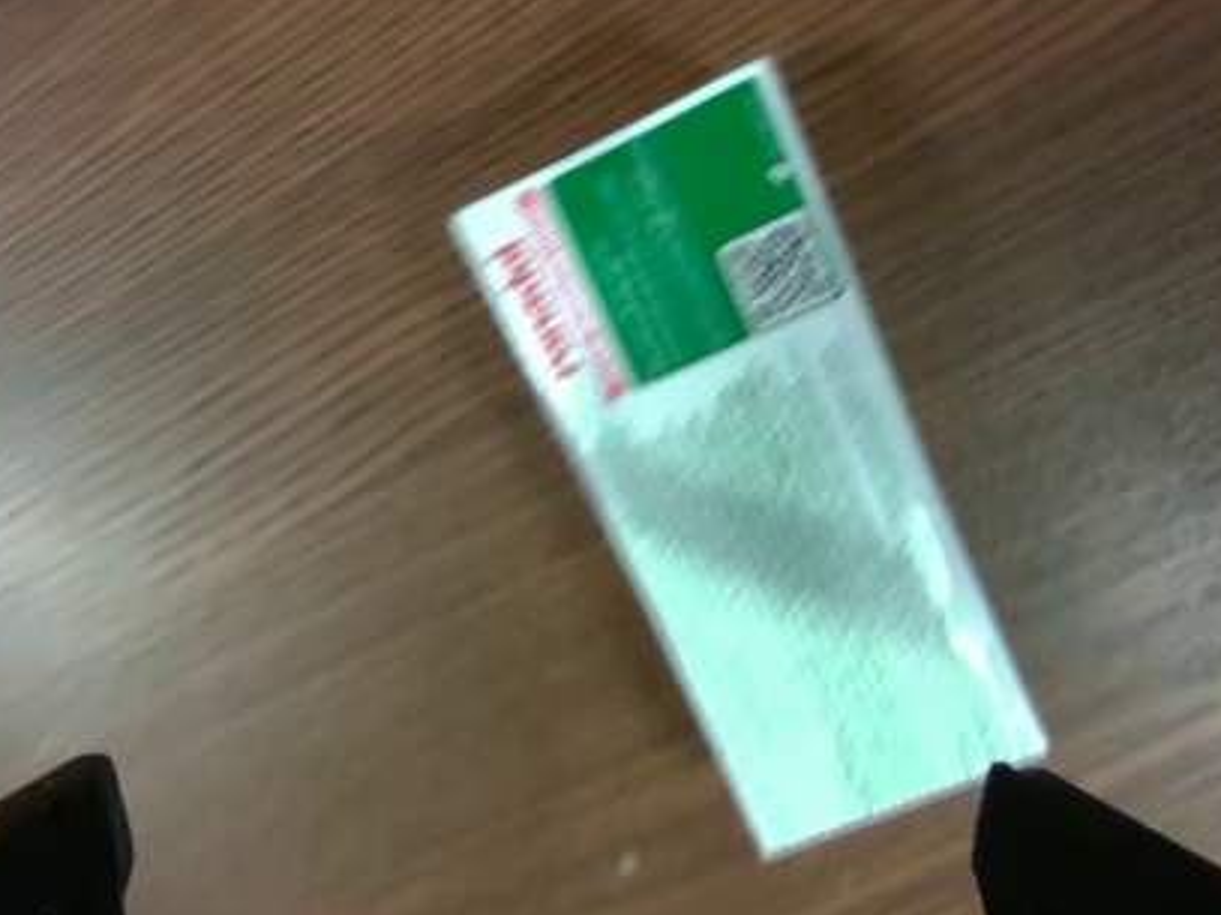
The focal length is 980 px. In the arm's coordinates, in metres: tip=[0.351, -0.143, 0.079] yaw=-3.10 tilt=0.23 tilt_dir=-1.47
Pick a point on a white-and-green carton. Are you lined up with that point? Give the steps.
White-and-green carton: at (661, 259)
Going straight down, the gripper lands at: (585, 543)
Offset right in the image ≈ 0.011 m
Offset up in the image ≈ 0.053 m
Image right, in the arm's axes = (cos(yaw), sin(yaw)) = (cos(-3.10), sin(-3.10)) = (-0.999, -0.042)
Image up, in the arm's axes = (-sin(yaw), cos(yaw)) = (0.042, -0.999)
Move = offset right × image right + offset up × image up = 0.011 × (-0.999, -0.042) + 0.053 × (0.042, -0.999) = (-0.009, -0.053) m
New position = tip + move = (0.351, -0.143) + (-0.009, -0.053) = (0.342, -0.196) m
Length of the move = √((-0.009)² + (-0.053)²) = 0.054 m
Lined up (within 0.02 m)? 0.054 ≥ 0.02, so no
